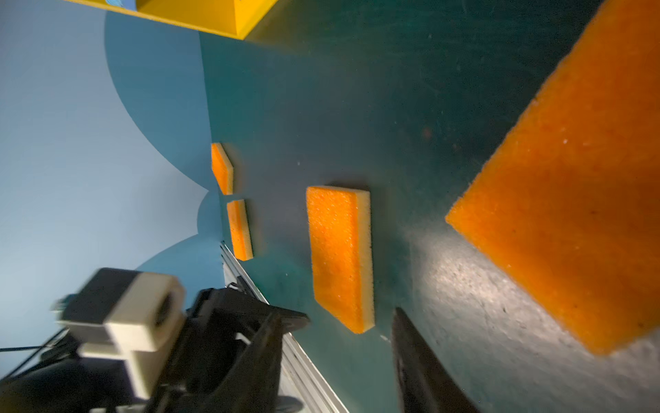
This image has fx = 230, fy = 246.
1. Is the orange sponge seen at (558, 210) less than 20 cm from where the fingers end?
1) Yes
2) No
1
